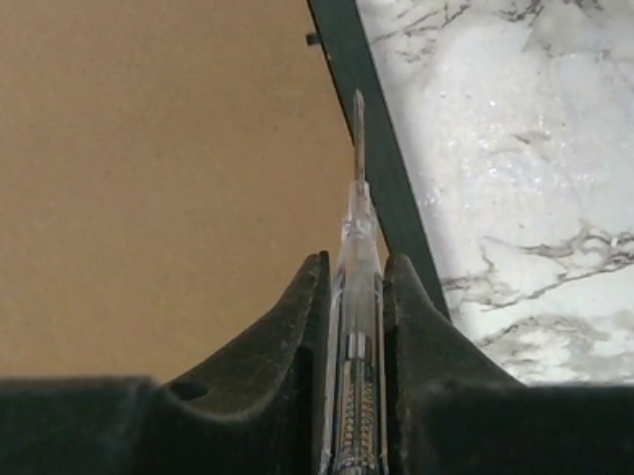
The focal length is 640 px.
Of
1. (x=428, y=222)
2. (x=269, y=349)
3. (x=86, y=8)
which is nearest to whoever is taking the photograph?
(x=269, y=349)

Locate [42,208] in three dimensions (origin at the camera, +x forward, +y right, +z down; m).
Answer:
(0.267, -0.109, -0.012)

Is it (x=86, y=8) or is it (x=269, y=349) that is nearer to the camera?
(x=269, y=349)

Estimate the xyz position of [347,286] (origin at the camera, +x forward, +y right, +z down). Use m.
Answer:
(0.127, 0.006, 0.010)

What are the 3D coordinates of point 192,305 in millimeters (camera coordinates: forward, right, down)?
(283, -53, 29)

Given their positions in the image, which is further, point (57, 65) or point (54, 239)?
point (54, 239)

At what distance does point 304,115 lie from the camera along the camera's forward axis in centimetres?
24.6

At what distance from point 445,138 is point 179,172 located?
0.348ft

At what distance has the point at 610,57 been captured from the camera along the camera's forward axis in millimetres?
227

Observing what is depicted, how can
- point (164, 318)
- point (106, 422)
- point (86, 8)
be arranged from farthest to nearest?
point (164, 318)
point (86, 8)
point (106, 422)

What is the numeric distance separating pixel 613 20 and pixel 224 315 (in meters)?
0.199

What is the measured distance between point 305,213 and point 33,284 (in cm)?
12.0

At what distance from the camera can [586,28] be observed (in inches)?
8.79

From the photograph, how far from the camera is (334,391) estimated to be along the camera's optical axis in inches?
4.21

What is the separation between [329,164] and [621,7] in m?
0.120

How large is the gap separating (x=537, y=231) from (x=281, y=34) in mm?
131

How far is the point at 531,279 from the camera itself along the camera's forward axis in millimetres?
271

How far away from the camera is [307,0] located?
0.227m

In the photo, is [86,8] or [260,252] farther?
[260,252]

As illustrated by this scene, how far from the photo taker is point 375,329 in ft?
0.381

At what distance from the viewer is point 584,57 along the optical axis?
228 millimetres

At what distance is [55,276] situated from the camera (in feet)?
0.918

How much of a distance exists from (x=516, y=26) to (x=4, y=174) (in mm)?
207
